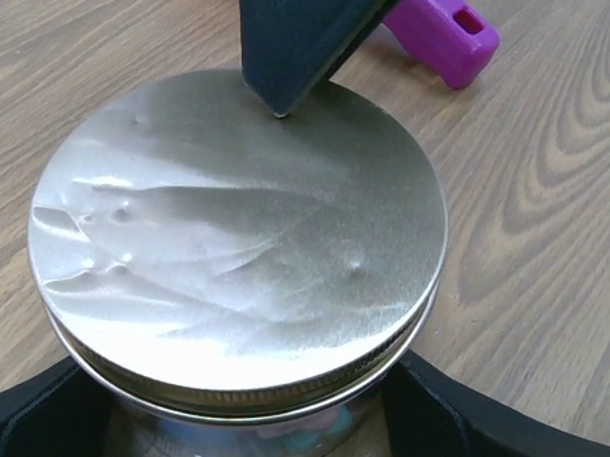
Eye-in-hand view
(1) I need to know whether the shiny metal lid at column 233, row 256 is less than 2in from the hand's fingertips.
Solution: no
